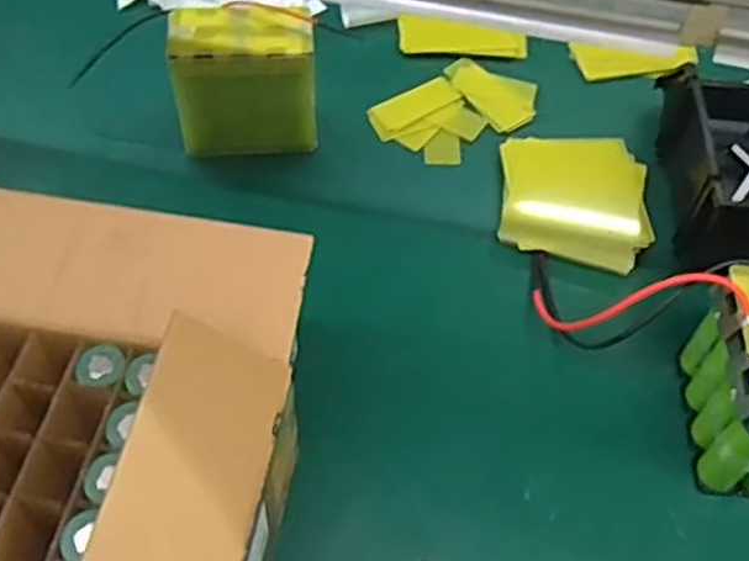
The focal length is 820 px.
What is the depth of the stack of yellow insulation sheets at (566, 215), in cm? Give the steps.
Opposite edges: (497, 232), (654, 233)
True span ≈ 16.4 cm
Span in the image = √((654 − 497)² + (233 − 232)²) = 157 px
Distance from the camera = focal length × true span / span in the image = 820 × 16.4 / 157 = 85.7 cm
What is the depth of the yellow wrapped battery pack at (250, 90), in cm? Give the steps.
Opposite edges: (241, 3), (241, 156)
True span ≈ 16.2 cm
Span in the image = 156 − 3 = 153 px
Distance from the camera = focal length × true span / span in the image = 820 × 16.2 / 153 = 86.8 cm
